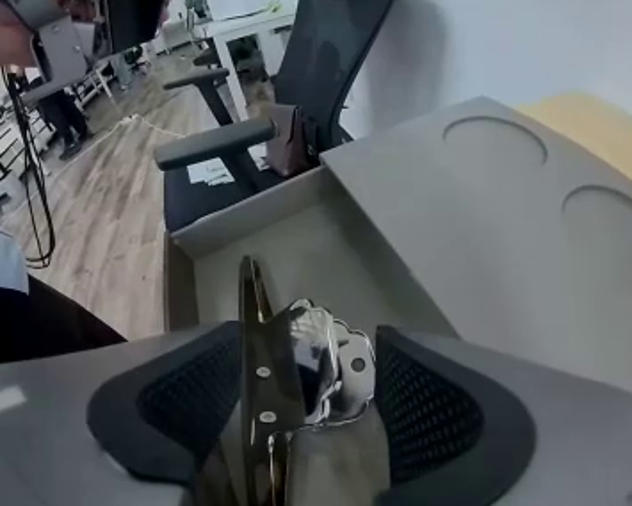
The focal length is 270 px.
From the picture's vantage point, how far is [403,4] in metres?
0.55

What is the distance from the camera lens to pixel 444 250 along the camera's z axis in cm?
14.3

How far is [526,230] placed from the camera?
0.440 ft

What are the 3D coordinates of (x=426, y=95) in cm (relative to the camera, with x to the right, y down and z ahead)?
(34.1, -46.8, 69.0)

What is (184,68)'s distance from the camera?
2.89 m

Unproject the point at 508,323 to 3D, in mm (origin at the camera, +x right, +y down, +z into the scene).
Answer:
(93, 37, 116)

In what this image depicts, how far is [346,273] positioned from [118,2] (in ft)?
0.97

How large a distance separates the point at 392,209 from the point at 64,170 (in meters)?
3.39

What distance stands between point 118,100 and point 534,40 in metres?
4.66

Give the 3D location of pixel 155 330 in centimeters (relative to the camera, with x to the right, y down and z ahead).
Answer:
(-68.3, 35.4, 106.7)

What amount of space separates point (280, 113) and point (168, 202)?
16.87 inches

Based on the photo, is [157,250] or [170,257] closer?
[170,257]

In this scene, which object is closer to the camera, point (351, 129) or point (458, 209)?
point (458, 209)

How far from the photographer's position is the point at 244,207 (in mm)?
222

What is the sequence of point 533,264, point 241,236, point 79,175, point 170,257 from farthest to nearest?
point 79,175 > point 241,236 > point 170,257 > point 533,264

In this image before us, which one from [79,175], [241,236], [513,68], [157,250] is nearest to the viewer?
[241,236]

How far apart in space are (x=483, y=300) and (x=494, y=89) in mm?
595

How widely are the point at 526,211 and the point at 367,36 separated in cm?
59.1

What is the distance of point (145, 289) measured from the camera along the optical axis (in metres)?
1.19

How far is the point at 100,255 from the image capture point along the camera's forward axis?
1.36 meters

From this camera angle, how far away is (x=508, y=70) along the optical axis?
1.313 ft

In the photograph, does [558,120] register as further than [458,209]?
Yes

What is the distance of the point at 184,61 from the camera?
3.06 m
